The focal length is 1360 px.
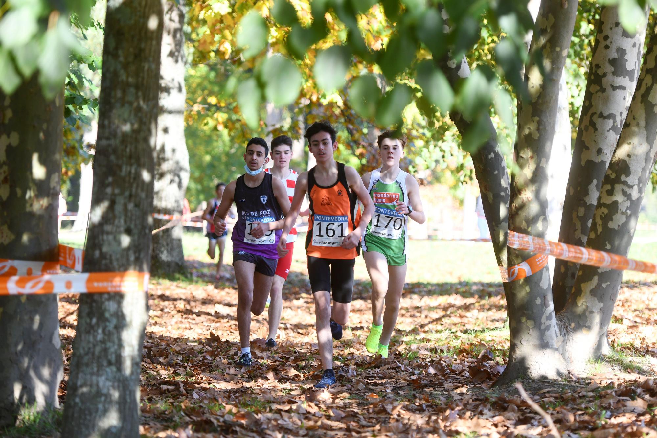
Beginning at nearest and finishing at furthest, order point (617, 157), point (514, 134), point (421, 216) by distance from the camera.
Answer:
1. point (514, 134)
2. point (617, 157)
3. point (421, 216)

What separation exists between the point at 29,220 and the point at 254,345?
7.33 m

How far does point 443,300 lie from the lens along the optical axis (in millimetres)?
23469

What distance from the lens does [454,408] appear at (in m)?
8.77

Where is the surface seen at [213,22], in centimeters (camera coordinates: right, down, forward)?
(-198, -340, 2350)

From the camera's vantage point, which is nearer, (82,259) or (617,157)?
(82,259)

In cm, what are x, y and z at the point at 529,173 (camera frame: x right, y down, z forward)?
(139, -31, 942)

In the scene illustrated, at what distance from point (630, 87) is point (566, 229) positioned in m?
1.37

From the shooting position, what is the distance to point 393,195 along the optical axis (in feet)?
44.3

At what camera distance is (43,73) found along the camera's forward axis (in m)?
3.61

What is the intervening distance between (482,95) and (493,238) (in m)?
6.60

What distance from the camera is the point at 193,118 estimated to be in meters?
39.0

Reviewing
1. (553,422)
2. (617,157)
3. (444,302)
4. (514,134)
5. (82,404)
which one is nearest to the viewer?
(514,134)

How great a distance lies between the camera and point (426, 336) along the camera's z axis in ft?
53.5

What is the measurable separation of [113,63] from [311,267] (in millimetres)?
5634

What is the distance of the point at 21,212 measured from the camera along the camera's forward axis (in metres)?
7.29

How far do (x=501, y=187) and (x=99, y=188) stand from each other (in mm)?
4235

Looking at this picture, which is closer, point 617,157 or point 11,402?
point 11,402

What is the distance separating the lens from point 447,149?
84.8ft

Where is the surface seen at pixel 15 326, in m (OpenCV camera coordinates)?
(-1.69, 0.58, 7.36)

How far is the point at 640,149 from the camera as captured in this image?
1027 cm

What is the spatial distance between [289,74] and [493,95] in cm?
61

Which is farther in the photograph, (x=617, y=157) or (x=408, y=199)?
(x=408, y=199)
